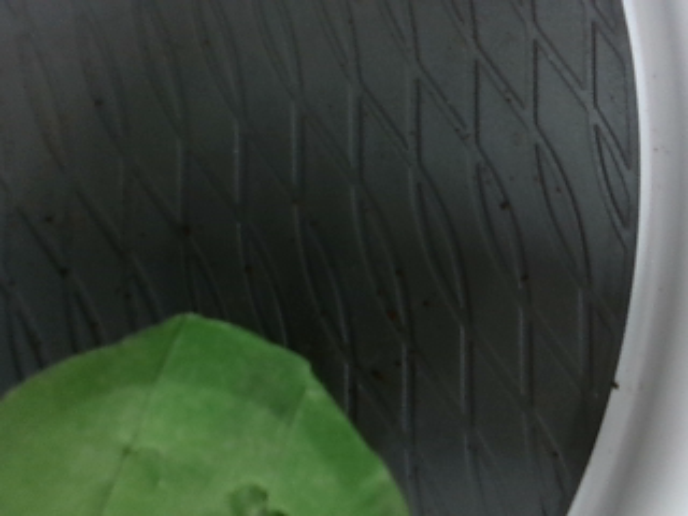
Q1. How much distance lies between the point at x=542, y=147 and the point at x=635, y=149, point to point? Report lengths in m. Leave out the unit.
A1. 0.015

Q2. Compute the depth of the point at x=542, y=147 in camera coordinates. Report lengths in m. Leave out the unit.
A2. 0.109

Q3. The point at x=624, y=456 is further than the point at x=155, y=362 by how much? Report lengths in m. Leave out the unit.
A3. 0.034

Q4. How far into the scene is the point at x=532, y=166, counting from the camera? Report lengths in m. Leave out the unit.
A4. 0.109

